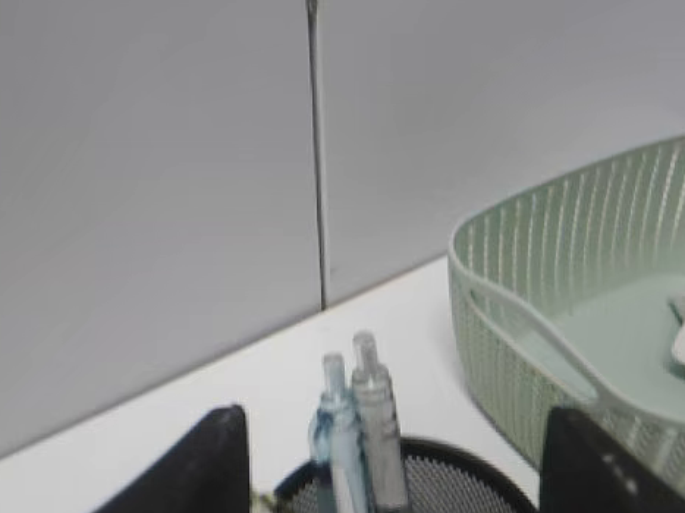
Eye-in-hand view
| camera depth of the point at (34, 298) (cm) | 30.5 |
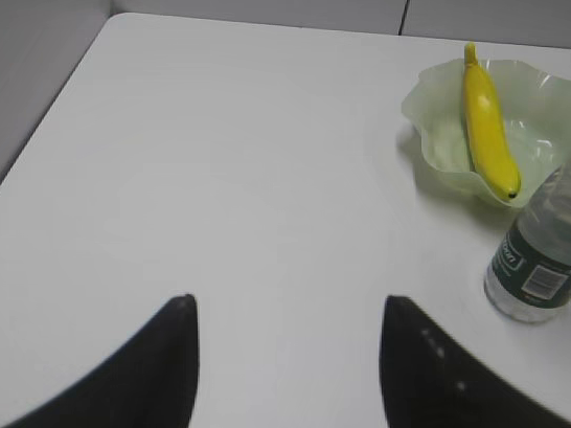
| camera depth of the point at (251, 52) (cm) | 64.1 |
